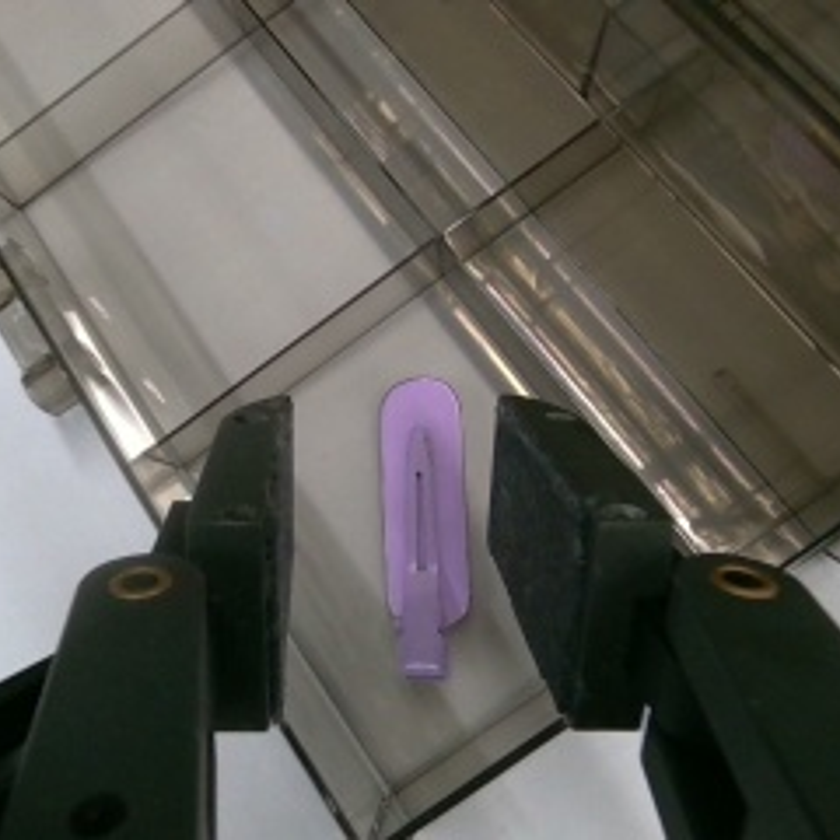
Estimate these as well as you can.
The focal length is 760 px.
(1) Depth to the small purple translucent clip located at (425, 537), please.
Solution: About 0.135 meters.
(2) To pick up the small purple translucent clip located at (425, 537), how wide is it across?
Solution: About 0.014 meters.
